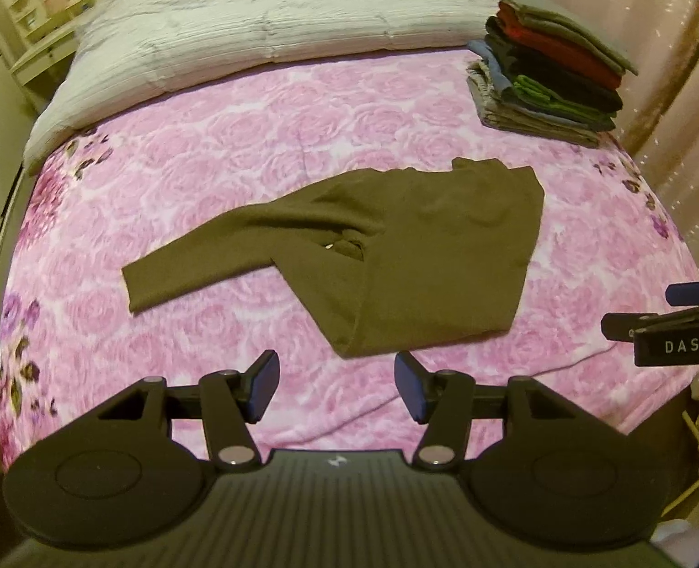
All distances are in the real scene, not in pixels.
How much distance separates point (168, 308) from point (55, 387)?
0.259 metres

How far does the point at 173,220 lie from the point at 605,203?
2.621ft

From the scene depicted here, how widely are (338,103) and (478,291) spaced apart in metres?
0.464

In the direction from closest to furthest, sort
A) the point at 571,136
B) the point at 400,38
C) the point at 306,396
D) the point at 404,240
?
1. the point at 306,396
2. the point at 404,240
3. the point at 571,136
4. the point at 400,38

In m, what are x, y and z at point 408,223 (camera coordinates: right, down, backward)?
(0.086, -0.087, -0.488)

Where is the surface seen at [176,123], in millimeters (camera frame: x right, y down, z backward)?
(-375, -350, -616)

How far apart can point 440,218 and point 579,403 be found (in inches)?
13.40

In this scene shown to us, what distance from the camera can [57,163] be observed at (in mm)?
590

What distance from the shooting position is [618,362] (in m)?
0.387

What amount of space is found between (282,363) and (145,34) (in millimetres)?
910

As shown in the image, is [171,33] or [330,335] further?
[171,33]

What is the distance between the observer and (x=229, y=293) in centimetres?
46.0

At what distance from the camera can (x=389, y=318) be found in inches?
17.09

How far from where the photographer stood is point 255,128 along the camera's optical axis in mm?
600

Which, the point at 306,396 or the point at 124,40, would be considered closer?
the point at 306,396

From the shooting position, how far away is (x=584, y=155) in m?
0.571

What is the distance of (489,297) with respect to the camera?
446mm

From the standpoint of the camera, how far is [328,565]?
36 mm

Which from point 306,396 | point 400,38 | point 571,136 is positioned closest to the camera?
point 306,396

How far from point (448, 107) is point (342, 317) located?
508mm

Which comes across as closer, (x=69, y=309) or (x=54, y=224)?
(x=69, y=309)

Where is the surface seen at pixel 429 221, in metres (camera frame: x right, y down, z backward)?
(0.119, -0.093, -0.492)

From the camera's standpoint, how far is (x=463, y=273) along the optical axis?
0.461m
